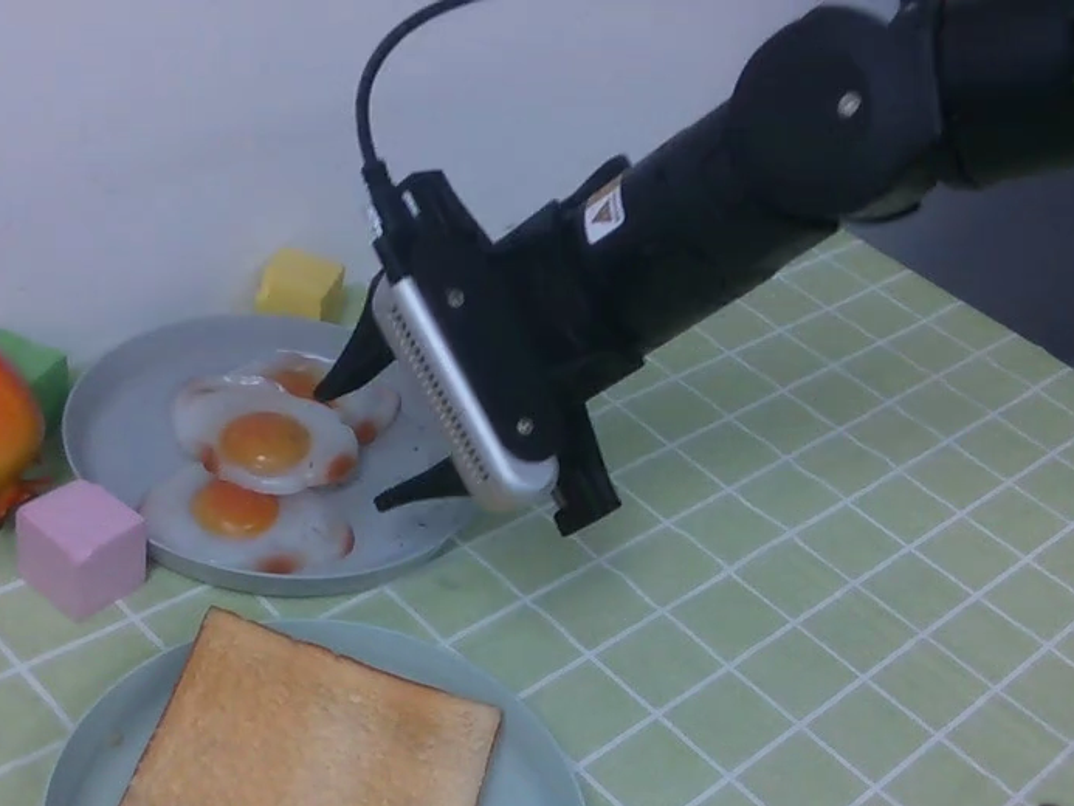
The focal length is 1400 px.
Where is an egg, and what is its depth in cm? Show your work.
Position in the image: (239, 529)
Opposite edges: (142, 501), (353, 548)
Span in the image = sqrt((353 - 142)^2 + (548 - 501)^2) = 216 px
True span: about 9.6 cm
Depth = focal length * true span / span in the image = 1400 * 9.6 / 216 = 62.2 cm
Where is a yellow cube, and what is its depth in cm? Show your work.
Position in the image: (301, 289)
Opposite edges: (261, 279), (342, 289)
Span in the image = sqrt((342 - 261)^2 + (289 - 279)^2) = 82 px
True span: about 4.4 cm
Depth = focal length * true span / span in the image = 1400 * 4.4 / 82 = 75.1 cm
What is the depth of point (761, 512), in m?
0.744
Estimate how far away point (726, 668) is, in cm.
64.3
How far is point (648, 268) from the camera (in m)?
0.457
